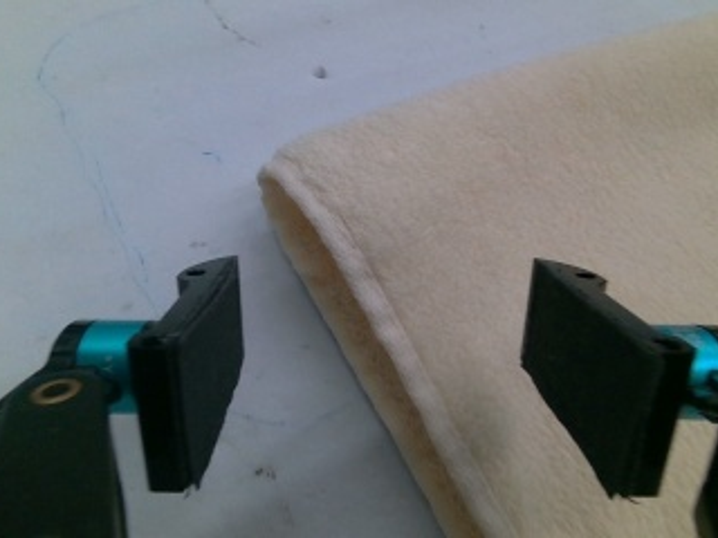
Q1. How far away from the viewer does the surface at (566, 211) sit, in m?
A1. It's 0.163 m away.

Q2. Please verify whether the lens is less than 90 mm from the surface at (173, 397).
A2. Yep

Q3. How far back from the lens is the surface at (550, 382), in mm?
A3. 93 mm.

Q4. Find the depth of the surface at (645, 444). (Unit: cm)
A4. Roughly 7.2 cm from the viewpoint.

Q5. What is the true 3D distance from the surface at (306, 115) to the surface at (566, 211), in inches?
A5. They're about 3.8 in apart.

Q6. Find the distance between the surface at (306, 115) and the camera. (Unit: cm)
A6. Maybe 17.5 cm.

